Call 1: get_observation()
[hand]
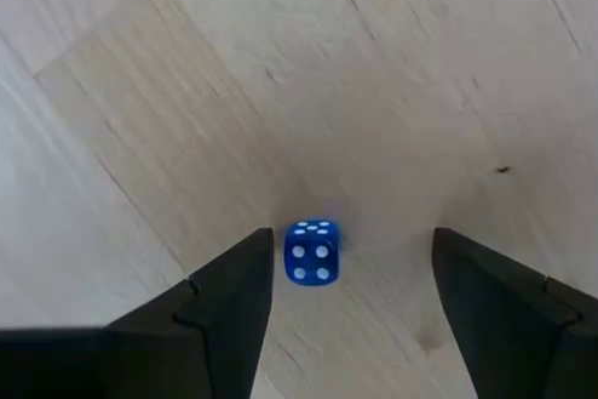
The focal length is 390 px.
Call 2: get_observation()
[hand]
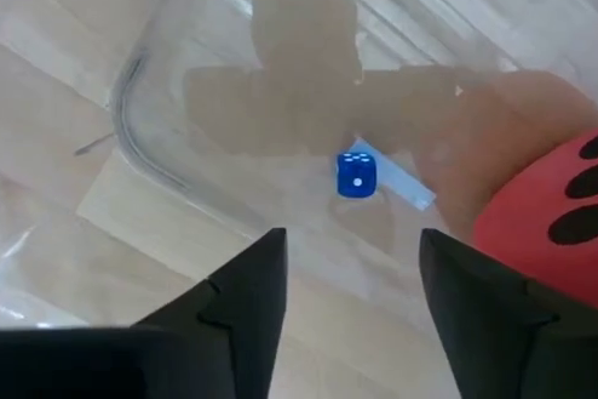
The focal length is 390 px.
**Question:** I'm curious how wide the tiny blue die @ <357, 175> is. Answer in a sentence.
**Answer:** A grasp on the tiny blue die @ <357, 175> requires a jaw opening of about 1.5 centimeters.

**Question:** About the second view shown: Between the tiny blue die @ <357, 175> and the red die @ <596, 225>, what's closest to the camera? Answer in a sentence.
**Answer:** Comparing the tiny blue die @ <357, 175> with the red die @ <596, 225>, the nearer to the camera is the red die.

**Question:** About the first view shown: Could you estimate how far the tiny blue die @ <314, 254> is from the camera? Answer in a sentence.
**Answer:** The distance from the camera to the tiny blue die @ <314, 254> is 10.0 centimeters.

